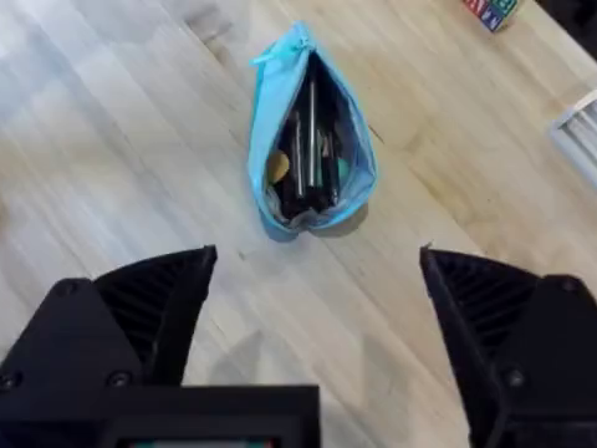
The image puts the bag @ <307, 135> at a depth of 485 mm.
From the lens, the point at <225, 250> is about 479 mm away.
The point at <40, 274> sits 456 mm from the camera.
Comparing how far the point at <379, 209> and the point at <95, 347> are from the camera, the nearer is the point at <95, 347>.
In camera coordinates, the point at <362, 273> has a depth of 488 mm.
